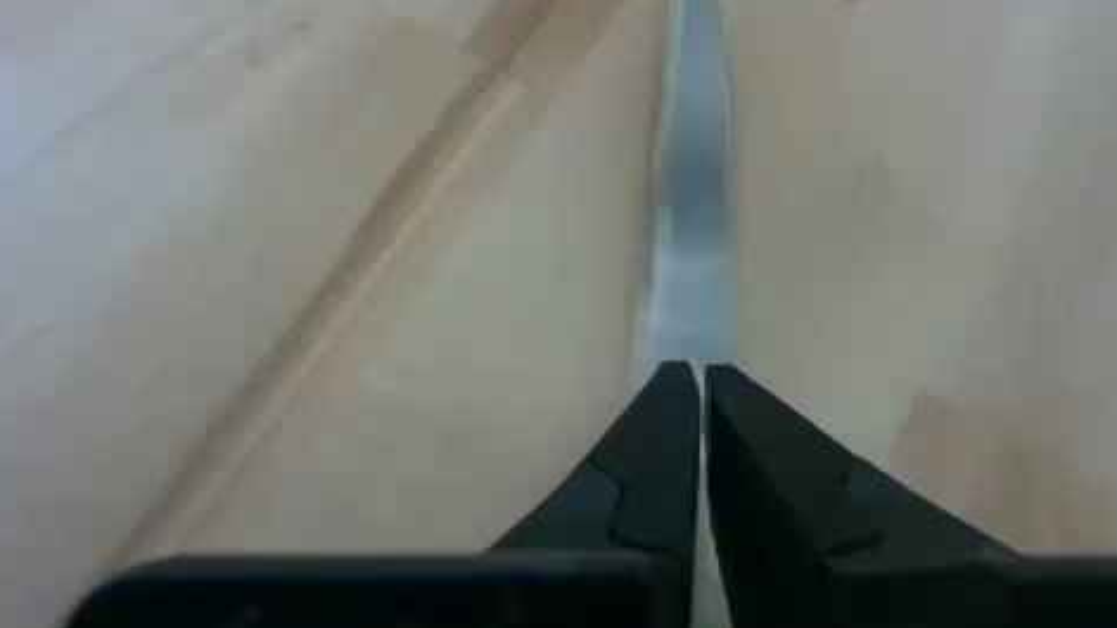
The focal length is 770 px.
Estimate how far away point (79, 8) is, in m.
0.148
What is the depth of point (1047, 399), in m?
0.144
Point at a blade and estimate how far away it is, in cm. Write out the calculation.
Position in the image: (691, 183)
Edge pixels: (660, 145), (731, 145)
Size in pixels = 731 − 660 = 71 px
Real size ≈ 1.5 cm
Distance = focal length × real size / size in pixels = 770 × 1.5 / 71 = 16.3 cm
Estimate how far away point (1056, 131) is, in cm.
17.1
